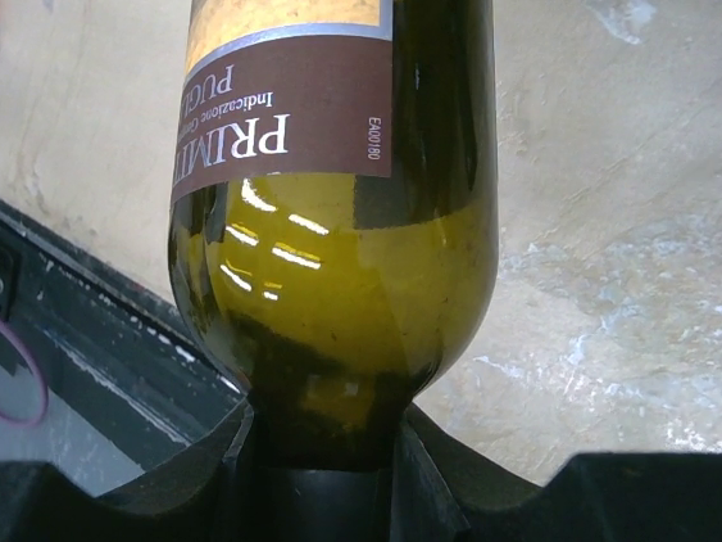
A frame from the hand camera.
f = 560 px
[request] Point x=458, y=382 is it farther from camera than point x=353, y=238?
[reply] yes
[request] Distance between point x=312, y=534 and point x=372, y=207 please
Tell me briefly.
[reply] Taking depth into account, point x=312, y=534 and point x=372, y=207 are 61 mm apart.
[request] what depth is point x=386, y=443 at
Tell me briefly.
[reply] The distance from the camera to point x=386, y=443 is 108 mm.
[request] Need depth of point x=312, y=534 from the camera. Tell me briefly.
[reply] Looking through the camera, point x=312, y=534 is about 103 mm away.
